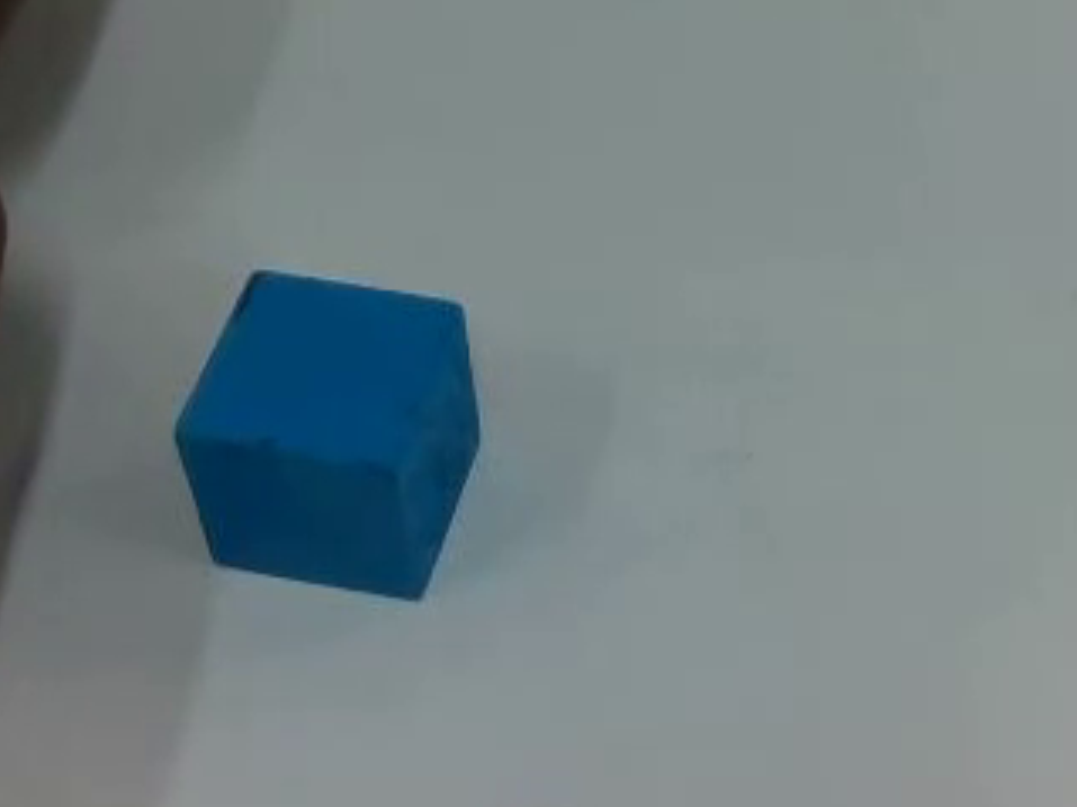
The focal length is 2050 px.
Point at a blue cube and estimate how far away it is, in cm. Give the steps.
Pixel: (329, 430)
Opposite edges: (302, 580), (353, 287)
Apparent size = sqrt((353 - 302)^2 + (580 - 287)^2) = 297 px
True size: about 6.8 cm
Distance from the camera = focal length * true size / apparent size = 2050 * 6.8 / 297 = 46.9 cm
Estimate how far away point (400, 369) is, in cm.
44.7
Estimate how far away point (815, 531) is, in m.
0.479
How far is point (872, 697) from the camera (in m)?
0.449
